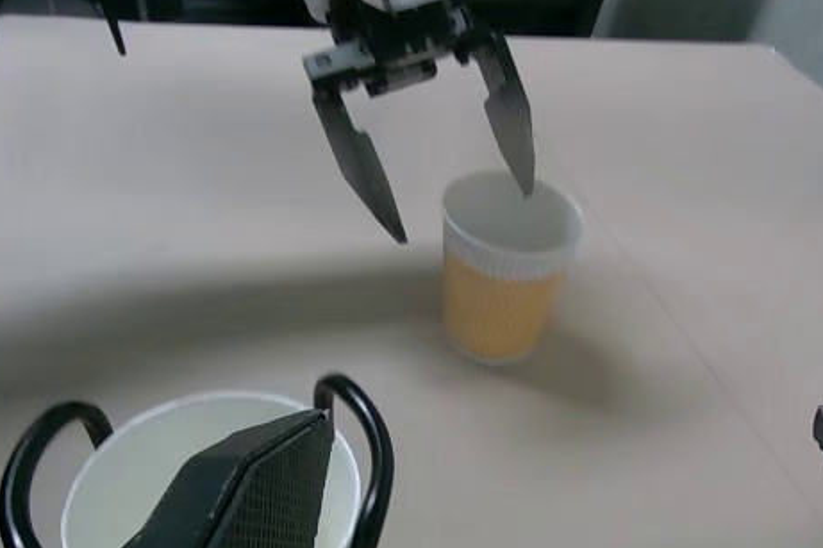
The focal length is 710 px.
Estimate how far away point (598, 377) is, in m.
0.414
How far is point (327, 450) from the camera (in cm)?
10.1
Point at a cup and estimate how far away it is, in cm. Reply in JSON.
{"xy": [484, 290], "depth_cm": 35.7}
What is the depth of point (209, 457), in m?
0.078
